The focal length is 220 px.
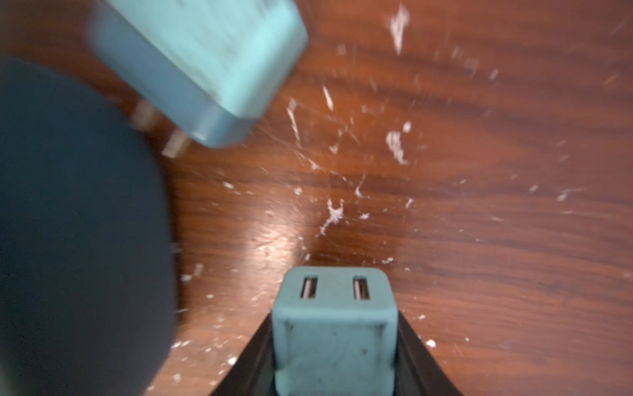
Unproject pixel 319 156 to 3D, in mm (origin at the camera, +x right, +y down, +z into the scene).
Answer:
(-1, -17, 96)

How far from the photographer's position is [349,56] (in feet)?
0.276

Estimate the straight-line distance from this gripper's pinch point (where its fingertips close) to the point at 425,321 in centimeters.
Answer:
5.6

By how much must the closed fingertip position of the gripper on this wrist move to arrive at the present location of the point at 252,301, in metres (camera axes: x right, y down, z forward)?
(-0.043, 0.001, 0.027)

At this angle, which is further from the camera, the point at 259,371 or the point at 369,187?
the point at 369,187

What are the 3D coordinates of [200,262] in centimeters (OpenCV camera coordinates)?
(-6.3, 3.1, 11.6)

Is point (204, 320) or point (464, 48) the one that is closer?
point (464, 48)

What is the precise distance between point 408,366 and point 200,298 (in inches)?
4.24

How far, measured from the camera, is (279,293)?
7.8 cm

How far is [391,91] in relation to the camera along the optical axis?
8.7cm

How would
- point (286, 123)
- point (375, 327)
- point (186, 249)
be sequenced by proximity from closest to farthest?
point (375, 327)
point (286, 123)
point (186, 249)

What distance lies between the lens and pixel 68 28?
8.6 centimetres

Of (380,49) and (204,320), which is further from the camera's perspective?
(204,320)

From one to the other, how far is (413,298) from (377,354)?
2.00 inches

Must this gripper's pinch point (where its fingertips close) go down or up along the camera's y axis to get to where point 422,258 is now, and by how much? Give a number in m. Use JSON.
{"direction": "up", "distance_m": 0.024}

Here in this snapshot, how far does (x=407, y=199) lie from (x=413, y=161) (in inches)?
0.63

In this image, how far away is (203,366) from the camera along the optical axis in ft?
0.455

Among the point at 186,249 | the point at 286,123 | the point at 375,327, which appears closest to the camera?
the point at 375,327

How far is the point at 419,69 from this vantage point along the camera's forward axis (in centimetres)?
8.4

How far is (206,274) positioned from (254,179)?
0.189 feet

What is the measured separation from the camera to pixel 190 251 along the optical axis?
0.374ft

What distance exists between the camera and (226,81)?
61mm

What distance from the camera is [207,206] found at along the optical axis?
0.347ft

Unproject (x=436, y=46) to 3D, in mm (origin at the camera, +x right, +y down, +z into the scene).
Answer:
(42, -52, 81)

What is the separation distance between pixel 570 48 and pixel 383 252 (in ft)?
0.319

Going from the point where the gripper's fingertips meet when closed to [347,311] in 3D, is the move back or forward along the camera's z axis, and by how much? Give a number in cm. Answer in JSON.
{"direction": "back", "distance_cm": 2.5}

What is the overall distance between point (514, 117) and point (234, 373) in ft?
0.423
